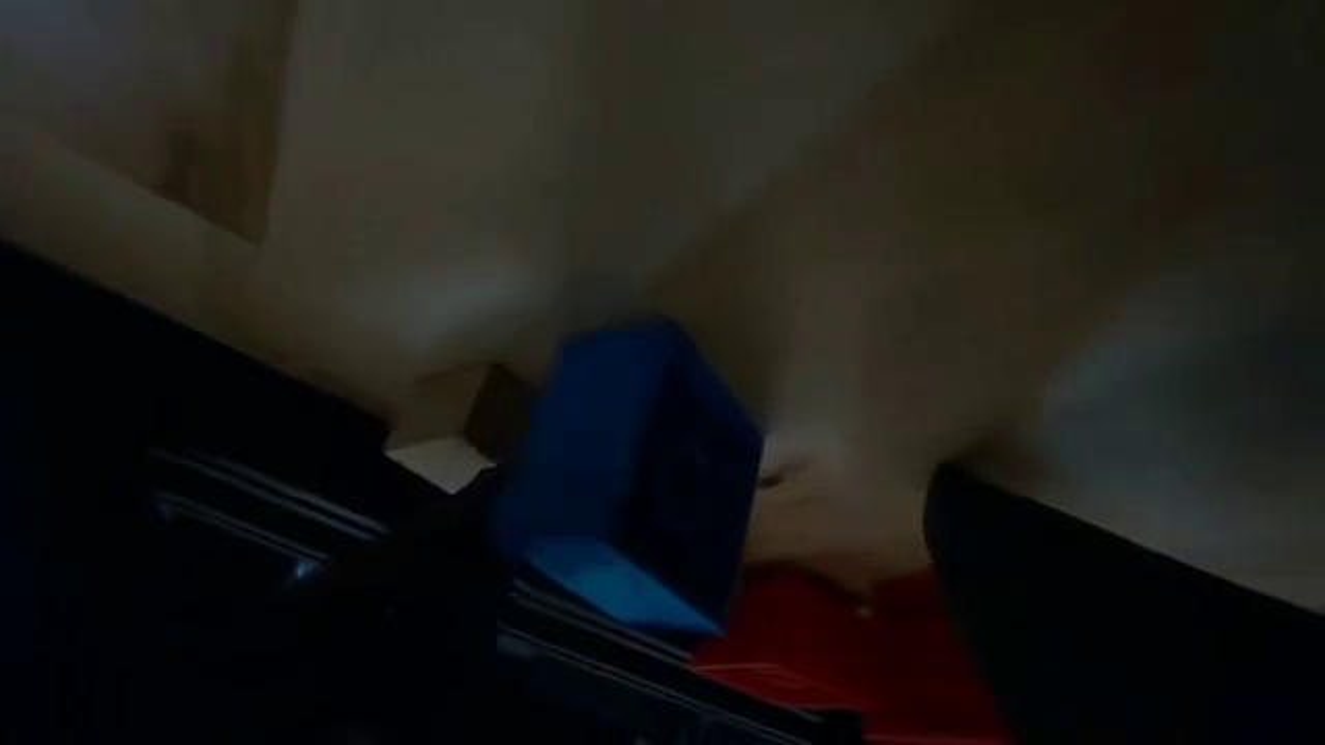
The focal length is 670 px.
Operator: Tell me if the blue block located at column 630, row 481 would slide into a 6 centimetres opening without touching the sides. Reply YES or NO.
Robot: YES
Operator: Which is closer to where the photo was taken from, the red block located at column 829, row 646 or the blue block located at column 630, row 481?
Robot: blue block
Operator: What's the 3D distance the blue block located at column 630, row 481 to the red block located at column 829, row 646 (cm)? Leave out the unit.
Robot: 7.9
